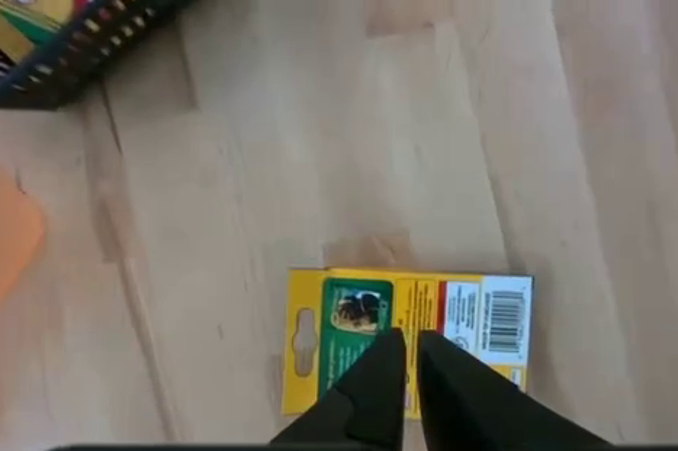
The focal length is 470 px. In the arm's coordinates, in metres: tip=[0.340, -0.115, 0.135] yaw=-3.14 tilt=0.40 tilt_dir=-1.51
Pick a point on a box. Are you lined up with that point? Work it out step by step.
Box: pixel (333, 327)
Where the gripper would land: (396, 318)
Offset right in the image ≈ -0.030 m
Offset up in the image ≈ -0.004 m
Image right, in the arm's axes = (cos(yaw), sin(yaw)) = (cos(-3.14), sin(-3.14)) = (-1.000, -0.002)
Image up, in the arm's axes = (-sin(yaw), cos(yaw)) = (0.002, -1.000)
Move = offset right * image right + offset up * image up = -0.030 * (-1.000, -0.002) + (-0.004) * (0.002, -1.000) = (0.030, 0.004) m
New position = tip + move = (0.340, -0.115) + (0.030, 0.004) = (0.370, -0.111) m
Length of the move = sqrt(0.030^2 + 0.004^2) = 0.030 m
Lined up (within 0.02 m)? 0.030 >= 0.02, so no
